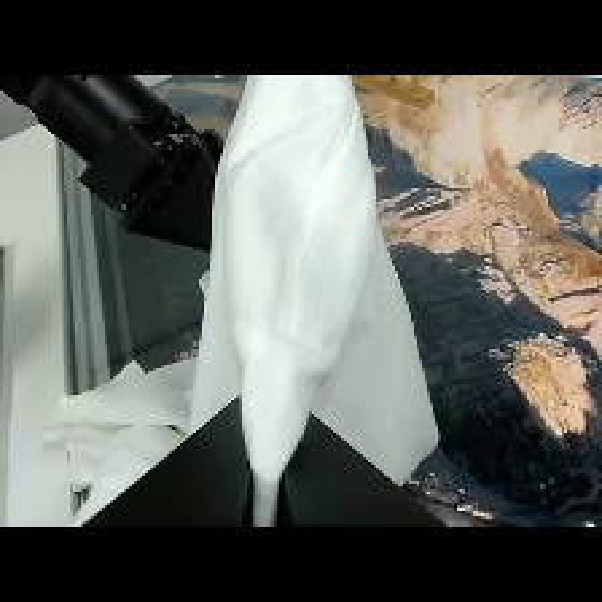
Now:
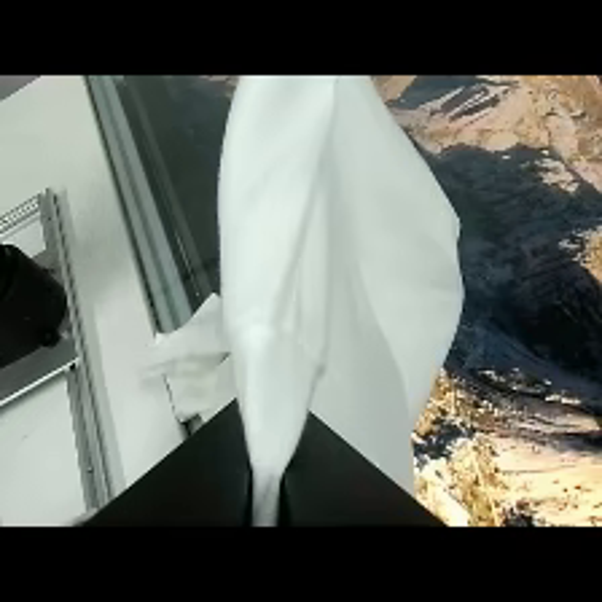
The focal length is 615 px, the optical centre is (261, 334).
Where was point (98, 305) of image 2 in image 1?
[20, 359]
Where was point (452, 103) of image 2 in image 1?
[406, 202]
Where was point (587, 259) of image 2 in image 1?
[515, 370]
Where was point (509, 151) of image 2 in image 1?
[453, 255]
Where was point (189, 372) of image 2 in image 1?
[91, 440]
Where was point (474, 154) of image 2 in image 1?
[419, 254]
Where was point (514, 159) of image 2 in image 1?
[457, 264]
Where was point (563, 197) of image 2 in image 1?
[499, 306]
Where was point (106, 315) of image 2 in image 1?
[25, 371]
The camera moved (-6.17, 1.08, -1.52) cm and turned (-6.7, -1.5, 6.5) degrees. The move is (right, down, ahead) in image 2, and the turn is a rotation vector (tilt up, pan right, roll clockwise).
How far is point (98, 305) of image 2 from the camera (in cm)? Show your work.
Match in image 1: (20, 359)
Lens distortion: small
Corrected for the turn = (20, 359) rotated by (6.7, 1.5, -6.5) degrees = (39, 313)
Shift in x = 39 − 98 = -59 px
Pixels from centre = 39 − 261 = -222 px
Depth = (focal length × move right − pixels from centre × move ahead) ÷ shift = (615 × (-6.17) − (-222) × (-1.52)) ÷ (-59) = (-3794.55 − 337.44) ÷ (-59) = -4131.99 ÷ (-59) = 70.0 cm
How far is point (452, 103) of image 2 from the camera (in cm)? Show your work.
Match in image 1: (406, 202)
Lens distortion: small
Corrected for the turn = (406, 202) rotated by (6.7, 1.5, -6.5) degrees = (408, 106)
Shift in x = 408 − 452 = -44 px
Pixels from centre = 408 − 261 = 147 px
Depth = (focal length × move right − pixels from centre × move ahead) ÷ shift = (615 × (-6.17) − 147 × (-1.52)) ÷ (-44) = (-3794.55 − (-223.44)) ÷ (-44) = -3571.11 ÷ (-44) = 81.2 cm
